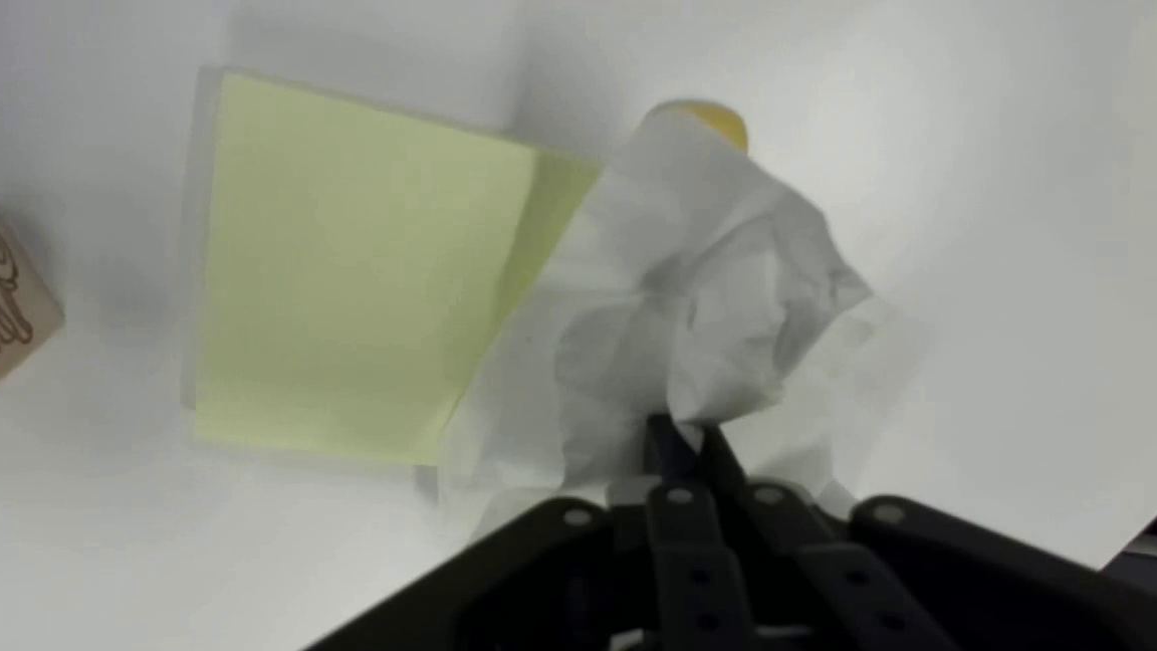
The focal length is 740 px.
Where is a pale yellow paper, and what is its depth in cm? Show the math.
Location: (391, 214)
Edge pixels: (334, 452), (412, 118)
Size in the image = sqrt((412 - 334)**2 + (452 - 118)**2) = 343 px
True size ~ 7.7 cm
Depth = focal length * true size / size in the image = 740 * 7.7 / 343 = 16.6 cm
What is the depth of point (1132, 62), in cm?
17.6
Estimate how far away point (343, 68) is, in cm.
14.6
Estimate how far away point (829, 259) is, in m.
0.146
